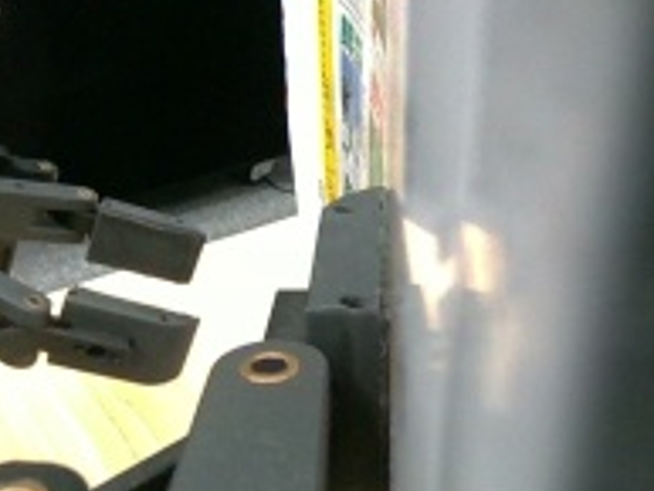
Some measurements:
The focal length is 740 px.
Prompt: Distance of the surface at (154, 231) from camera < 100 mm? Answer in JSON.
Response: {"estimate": false}

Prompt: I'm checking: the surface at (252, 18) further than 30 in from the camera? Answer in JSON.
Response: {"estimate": true}

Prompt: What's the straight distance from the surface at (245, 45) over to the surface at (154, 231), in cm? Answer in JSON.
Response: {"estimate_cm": 117.5}

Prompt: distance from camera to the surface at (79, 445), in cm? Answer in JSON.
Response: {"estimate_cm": 32.9}

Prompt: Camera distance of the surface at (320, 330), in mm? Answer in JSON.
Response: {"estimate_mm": 89}

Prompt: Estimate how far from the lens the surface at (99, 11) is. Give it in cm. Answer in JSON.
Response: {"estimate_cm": 120.8}

